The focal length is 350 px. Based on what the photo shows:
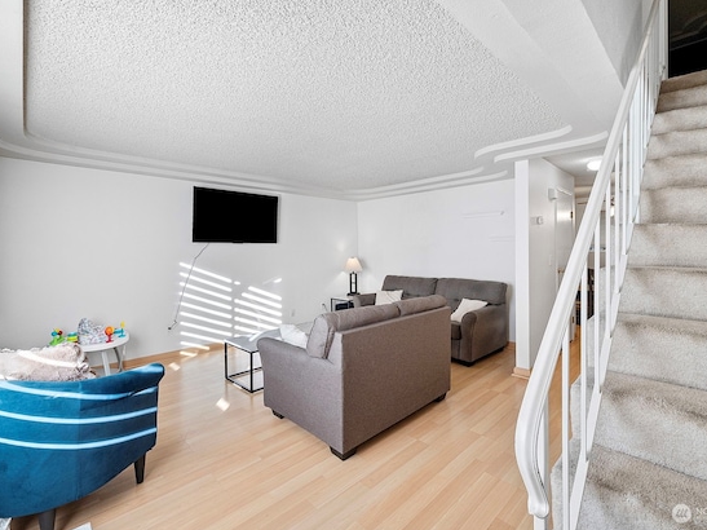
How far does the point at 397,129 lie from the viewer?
9.55 feet

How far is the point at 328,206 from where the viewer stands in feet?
20.1

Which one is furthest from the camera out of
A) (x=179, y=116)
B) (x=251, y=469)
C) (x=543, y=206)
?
(x=543, y=206)

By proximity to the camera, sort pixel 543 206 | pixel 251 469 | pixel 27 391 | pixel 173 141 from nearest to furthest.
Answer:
pixel 27 391, pixel 251 469, pixel 173 141, pixel 543 206

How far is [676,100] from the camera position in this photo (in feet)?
7.69

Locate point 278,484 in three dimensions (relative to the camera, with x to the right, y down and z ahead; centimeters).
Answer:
(-43, 127, 203)

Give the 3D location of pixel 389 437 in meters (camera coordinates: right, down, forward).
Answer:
(0.26, 1.25, 2.52)

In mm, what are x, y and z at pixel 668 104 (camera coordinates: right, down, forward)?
(2154, -1100, 2348)

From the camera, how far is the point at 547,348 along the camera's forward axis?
0.89m

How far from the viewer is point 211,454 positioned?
233 centimetres

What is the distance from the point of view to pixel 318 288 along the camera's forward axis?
6.01 m

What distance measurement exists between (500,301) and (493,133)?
87.8 inches

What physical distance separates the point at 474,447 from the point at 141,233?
4.13 meters

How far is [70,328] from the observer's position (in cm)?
371

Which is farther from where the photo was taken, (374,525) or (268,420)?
(268,420)

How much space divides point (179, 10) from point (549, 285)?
14.0 feet

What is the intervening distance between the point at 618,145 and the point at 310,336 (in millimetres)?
1948

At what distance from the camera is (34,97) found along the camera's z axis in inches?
86.8

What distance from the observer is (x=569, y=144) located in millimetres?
3110

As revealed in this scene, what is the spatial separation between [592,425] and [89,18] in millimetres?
2550

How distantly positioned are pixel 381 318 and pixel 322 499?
1.15m

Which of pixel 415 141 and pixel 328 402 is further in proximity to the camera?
pixel 415 141
